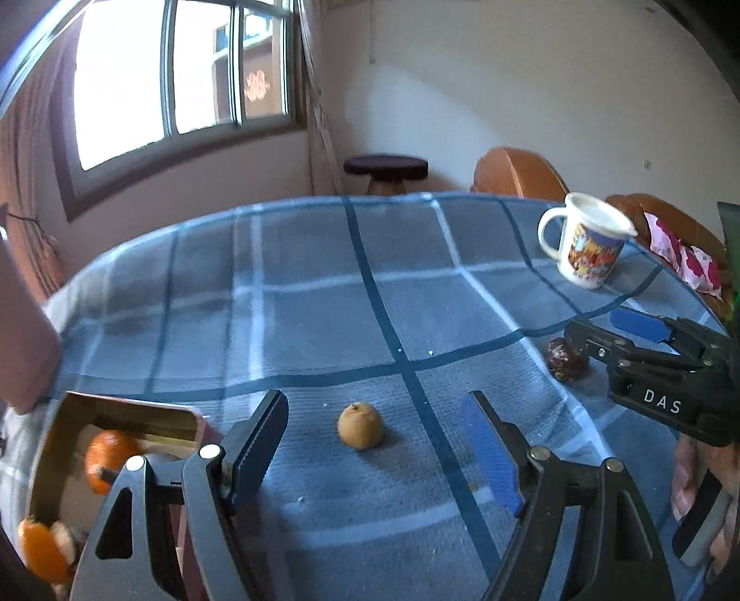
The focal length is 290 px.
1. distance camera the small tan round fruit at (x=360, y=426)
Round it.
Approx. 6 in
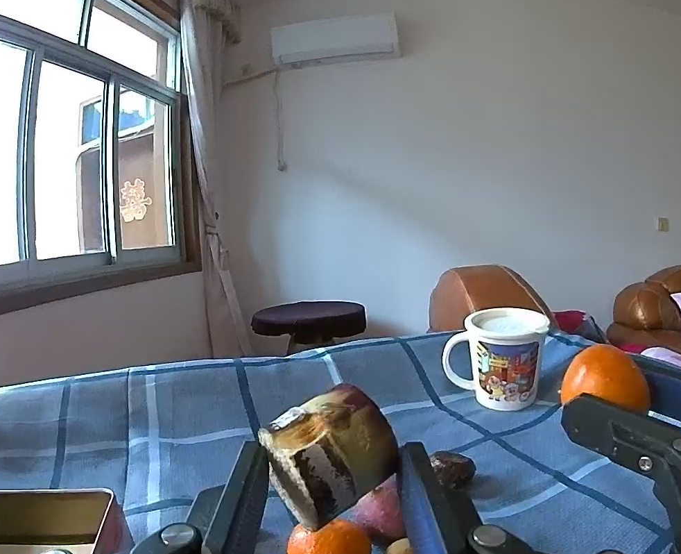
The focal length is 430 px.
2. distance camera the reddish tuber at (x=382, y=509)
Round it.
Approx. 9 in
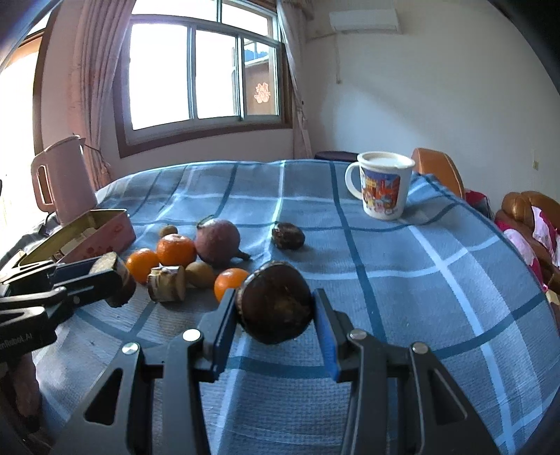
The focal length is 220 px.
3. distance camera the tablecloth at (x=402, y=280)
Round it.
Approx. 8 in
